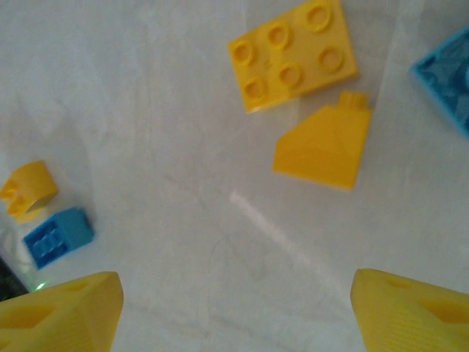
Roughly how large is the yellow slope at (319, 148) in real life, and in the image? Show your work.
Real span ≈ 2.8 cm
Edges: (311, 181), (330, 105)
Span in pixels = √((330 − 311)² + (181 − 105)²) = 78 px
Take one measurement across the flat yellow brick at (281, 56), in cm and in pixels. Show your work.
Real span ≈ 4.7 cm
Edges: (236, 73), (348, 32)
Span in pixels = √((348 − 236)² + (73 − 32)²) = 119 px
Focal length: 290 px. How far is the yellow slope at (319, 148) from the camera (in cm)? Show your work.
Depth = focal length × real span ÷ span in pixels = 290 × 2.8 ÷ 78 = 10.4 cm
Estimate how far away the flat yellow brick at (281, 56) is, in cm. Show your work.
Depth = focal length × real span ÷ span in pixels = 290 × 4.7 ÷ 119 = 11.5 cm
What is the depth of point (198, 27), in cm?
15.2
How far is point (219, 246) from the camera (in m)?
0.18
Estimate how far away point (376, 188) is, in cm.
12.9
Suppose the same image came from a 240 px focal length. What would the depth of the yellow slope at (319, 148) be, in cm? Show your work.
Depth = focal length × real span ÷ span in pixels = 240 × 2.8 ÷ 78 = 8.6 cm
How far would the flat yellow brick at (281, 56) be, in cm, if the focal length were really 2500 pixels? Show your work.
Depth = focal length × real span ÷ span in pixels = 2500 × 4.7 ÷ 119 = 98.7 cm
